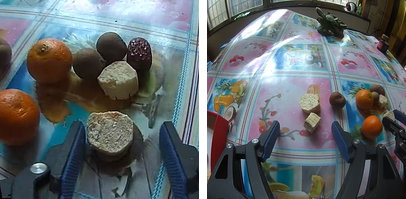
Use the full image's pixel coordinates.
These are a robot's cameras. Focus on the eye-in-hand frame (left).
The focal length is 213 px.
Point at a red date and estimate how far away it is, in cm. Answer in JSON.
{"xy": [140, 52], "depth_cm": 14.6}
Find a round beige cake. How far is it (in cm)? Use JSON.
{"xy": [111, 133], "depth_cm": 11.5}
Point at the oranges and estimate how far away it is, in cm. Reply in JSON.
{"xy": [13, 116], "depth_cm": 10.7}
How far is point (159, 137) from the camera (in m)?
0.122
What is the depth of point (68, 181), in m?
0.077
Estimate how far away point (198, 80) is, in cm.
14.8
